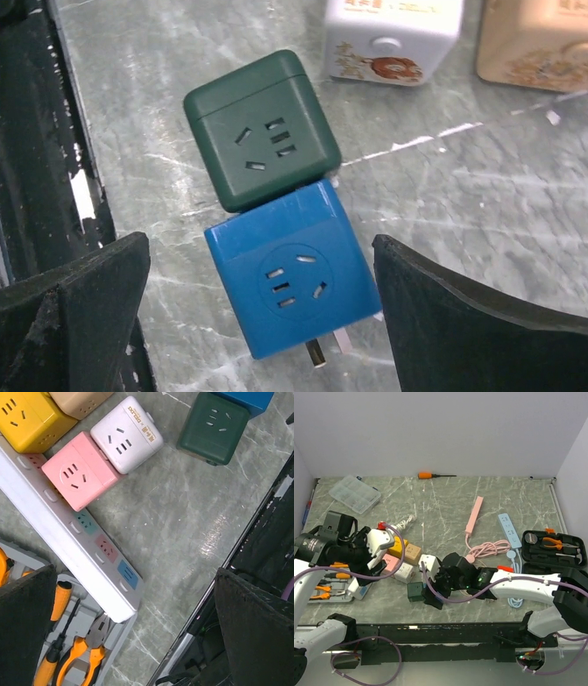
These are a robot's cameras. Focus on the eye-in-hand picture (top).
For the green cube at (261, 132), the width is 0.05 metres.
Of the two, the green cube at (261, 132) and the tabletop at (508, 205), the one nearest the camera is the green cube.
